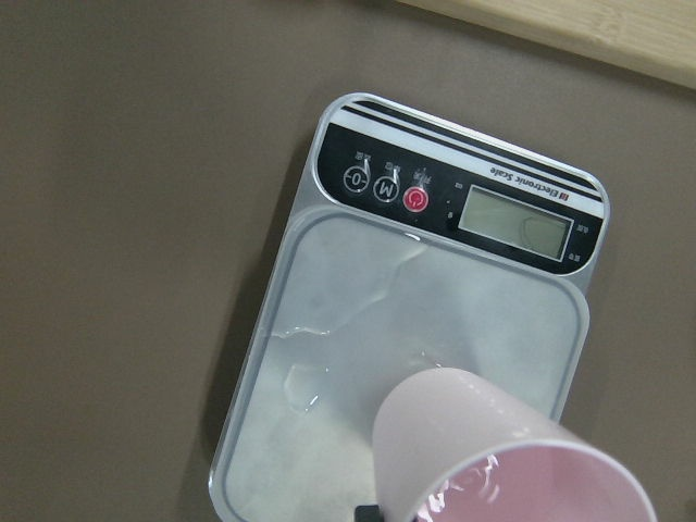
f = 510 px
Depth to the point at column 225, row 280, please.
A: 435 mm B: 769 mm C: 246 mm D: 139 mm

C

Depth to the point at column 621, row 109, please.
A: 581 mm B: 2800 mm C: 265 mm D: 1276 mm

C

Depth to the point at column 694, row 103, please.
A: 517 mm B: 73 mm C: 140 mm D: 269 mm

D

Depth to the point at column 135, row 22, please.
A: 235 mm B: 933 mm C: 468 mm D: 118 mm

A

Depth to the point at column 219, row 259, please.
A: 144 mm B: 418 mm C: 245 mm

C

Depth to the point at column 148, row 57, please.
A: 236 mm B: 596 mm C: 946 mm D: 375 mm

A

